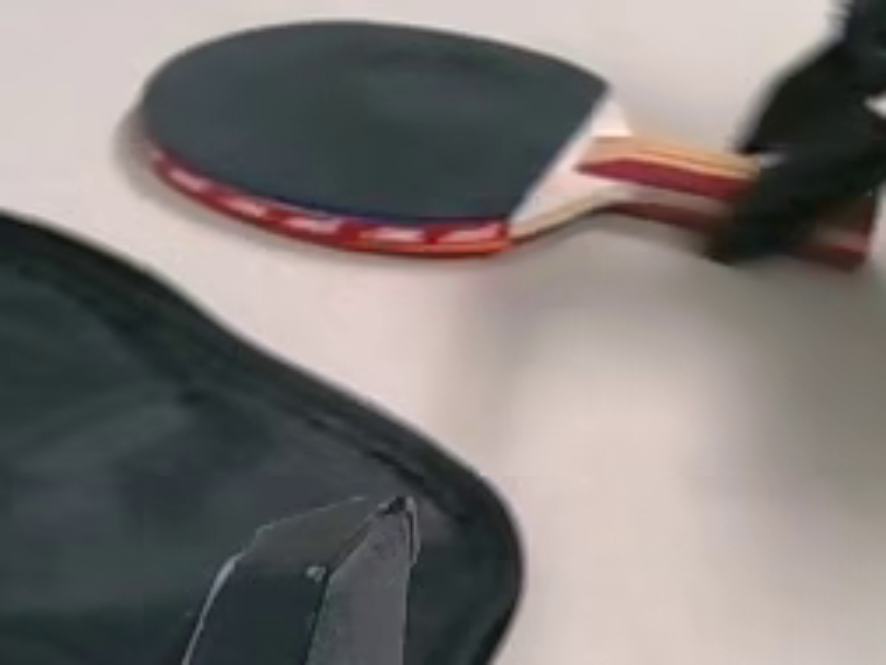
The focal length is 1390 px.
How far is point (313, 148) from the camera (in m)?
0.45
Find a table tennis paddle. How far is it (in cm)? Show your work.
Location: (362, 138)
Endpoints: (140, 103), (736, 188)
Size in the image = √((736 - 140)² + (188 - 103)²) = 602 px
True size ≈ 20.3 cm
Depth = focal length × true size / size in the image = 1390 × 20.3 / 602 = 46.9 cm
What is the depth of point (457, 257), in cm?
42.4
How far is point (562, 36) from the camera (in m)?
0.57
